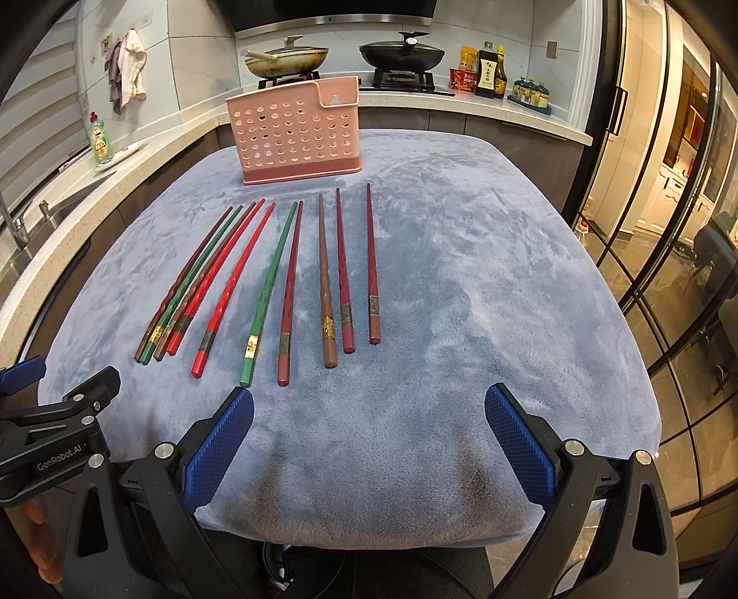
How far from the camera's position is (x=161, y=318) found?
0.695 ft

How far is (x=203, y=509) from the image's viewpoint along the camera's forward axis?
0.119 metres

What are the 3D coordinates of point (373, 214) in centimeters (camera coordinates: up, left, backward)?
(10.3, -0.3, -30.0)

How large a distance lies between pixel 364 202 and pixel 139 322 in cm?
28.2

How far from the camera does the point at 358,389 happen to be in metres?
0.175

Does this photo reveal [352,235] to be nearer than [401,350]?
No

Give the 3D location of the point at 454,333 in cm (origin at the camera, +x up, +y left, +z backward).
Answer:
(-1.7, -5.9, -19.7)

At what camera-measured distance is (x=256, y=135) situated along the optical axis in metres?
0.322

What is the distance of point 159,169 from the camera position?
18.32 inches

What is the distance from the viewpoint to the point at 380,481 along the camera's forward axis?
13.7 centimetres

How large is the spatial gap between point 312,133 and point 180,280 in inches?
9.95

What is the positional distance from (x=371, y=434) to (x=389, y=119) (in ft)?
2.849

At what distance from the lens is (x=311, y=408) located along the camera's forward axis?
16.6 cm

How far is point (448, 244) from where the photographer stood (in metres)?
0.264

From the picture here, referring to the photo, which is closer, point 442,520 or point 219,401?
point 442,520

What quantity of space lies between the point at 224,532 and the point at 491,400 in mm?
167

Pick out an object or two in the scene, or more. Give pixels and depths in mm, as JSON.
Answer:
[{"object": "pink perforated utensil holder", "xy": [295, 134], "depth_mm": 327}, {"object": "blue-grey plush cloth", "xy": [485, 286], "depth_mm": 228}]

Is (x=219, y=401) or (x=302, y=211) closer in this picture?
(x=219, y=401)
